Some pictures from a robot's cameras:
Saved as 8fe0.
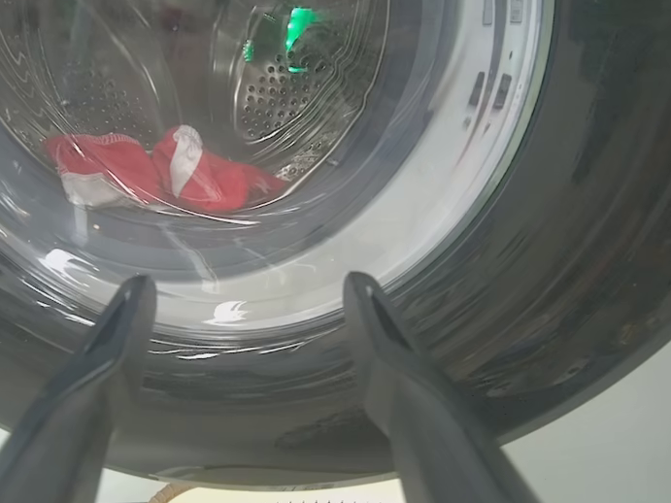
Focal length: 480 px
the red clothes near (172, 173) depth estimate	35.2 cm
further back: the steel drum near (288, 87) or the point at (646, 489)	the point at (646, 489)
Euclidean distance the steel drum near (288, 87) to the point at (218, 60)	5.3 cm
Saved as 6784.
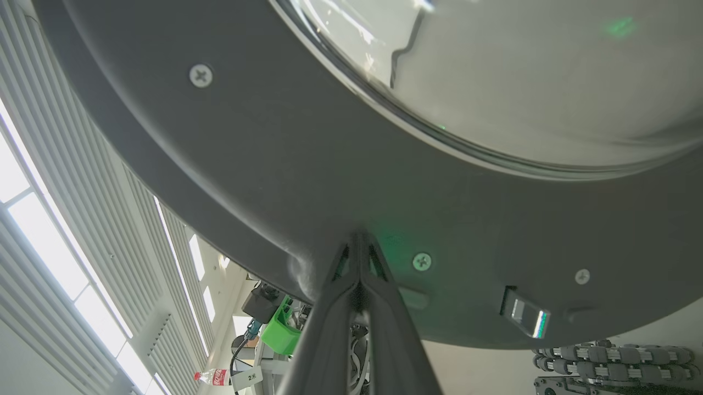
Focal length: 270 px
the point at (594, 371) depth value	31.5 cm
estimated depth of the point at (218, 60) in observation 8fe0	31.7 cm
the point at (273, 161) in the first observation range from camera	35.6 cm
